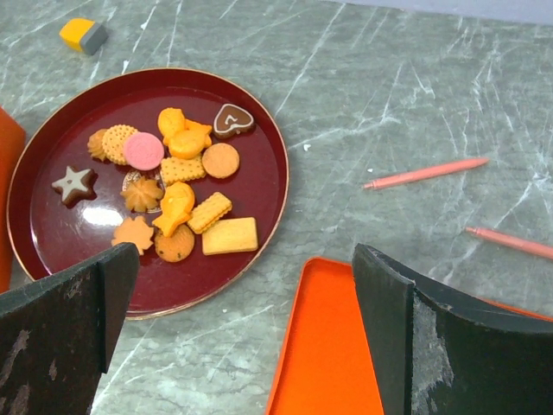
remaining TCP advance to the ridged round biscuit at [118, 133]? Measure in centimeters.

around 25 centimeters

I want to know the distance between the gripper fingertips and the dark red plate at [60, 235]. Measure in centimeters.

around 33 centimeters

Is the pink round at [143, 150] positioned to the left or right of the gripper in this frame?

left

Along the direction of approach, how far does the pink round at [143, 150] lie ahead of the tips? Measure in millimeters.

around 236 millimeters

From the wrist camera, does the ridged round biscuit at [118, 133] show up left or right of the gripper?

left

